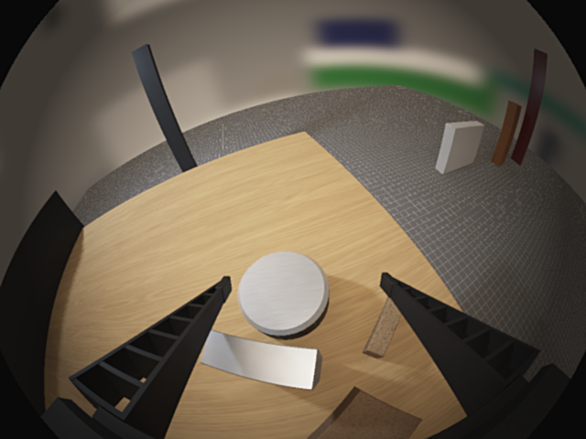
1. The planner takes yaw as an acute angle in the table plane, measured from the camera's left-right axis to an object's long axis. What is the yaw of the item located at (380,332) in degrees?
57
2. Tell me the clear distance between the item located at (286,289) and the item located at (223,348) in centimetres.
1.3
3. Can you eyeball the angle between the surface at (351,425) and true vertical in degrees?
90
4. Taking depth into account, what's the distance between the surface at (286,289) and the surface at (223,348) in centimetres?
8.3
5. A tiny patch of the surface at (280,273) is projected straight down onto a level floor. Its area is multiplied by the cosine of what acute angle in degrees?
0
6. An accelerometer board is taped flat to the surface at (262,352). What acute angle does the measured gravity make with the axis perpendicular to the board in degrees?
0
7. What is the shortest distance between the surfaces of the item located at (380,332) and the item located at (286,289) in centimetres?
4.8
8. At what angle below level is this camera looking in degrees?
46
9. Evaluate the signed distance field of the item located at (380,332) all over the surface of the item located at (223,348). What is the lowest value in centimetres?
3.6
